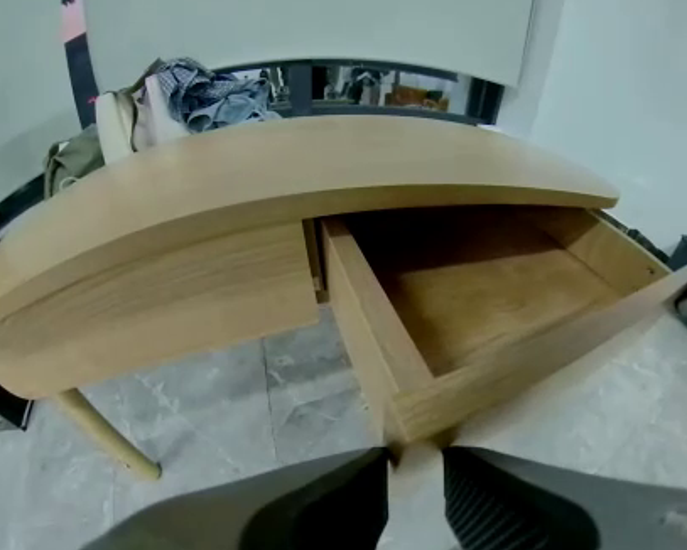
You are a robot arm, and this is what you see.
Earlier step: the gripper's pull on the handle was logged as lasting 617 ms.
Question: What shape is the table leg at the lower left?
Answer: It is a slim, round rod set at a slant.

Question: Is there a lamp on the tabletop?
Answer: No, there isn't.

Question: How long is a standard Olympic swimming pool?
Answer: 50 metres

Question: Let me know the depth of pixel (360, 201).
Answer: Roughly 0.147 metres.

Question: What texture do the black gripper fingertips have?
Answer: Ridged

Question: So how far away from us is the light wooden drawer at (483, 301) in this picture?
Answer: It's 0.168 metres away.

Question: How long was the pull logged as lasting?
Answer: 617 ms

